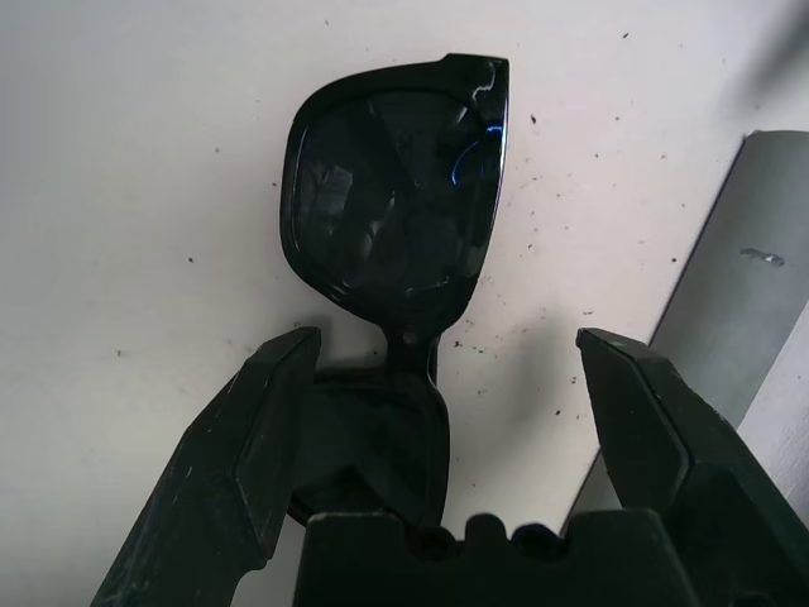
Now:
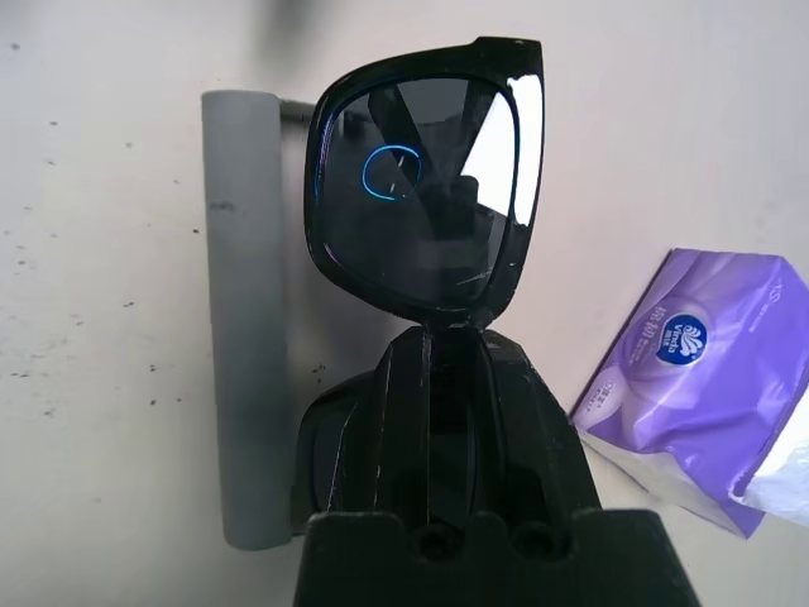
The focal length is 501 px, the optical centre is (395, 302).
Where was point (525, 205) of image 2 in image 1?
moved
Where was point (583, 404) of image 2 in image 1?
out of view
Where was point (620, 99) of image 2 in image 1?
out of view
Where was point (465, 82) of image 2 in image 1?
moved
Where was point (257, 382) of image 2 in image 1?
hidden
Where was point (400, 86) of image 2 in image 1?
moved
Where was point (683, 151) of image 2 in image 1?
out of view
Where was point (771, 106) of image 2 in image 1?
out of view
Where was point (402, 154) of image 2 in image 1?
moved
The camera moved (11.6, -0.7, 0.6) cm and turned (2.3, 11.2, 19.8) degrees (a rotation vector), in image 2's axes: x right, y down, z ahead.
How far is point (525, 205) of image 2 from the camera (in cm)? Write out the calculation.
Same point in image 1: it moved, so can't triangulate
Estimated depth ≈ 11.3 cm
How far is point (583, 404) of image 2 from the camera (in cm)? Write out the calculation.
Same point in image 1: out of view, so can't triangulate
Estimated depth ≈ 25.6 cm
